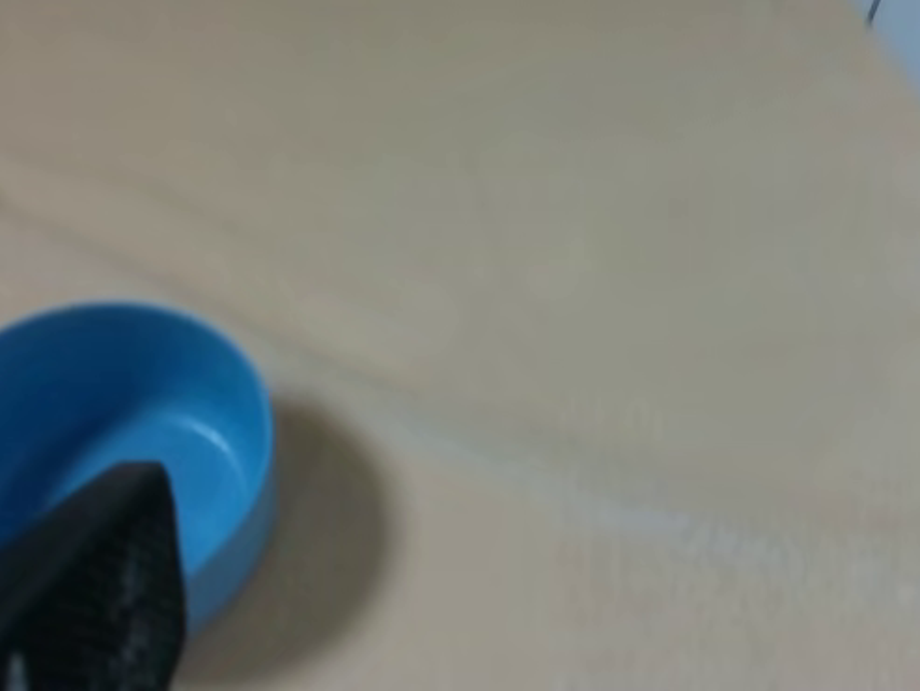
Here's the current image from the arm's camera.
Prompt: In this picture, the bowl at pixel (92, 439) is left of the gripper or right? Answer in a sentence.
Response: From the hand's current position, the bowl at pixel (92, 439) is to the left.

Prompt: how far till the fingertips are even with the bowl at pixel (92, 439)
In centimeters, please. Answer in a sentence.
Response: Only counting the approach direction, the bowl at pixel (92, 439) is forward of the fingertip plane by 25.7 centimetres.

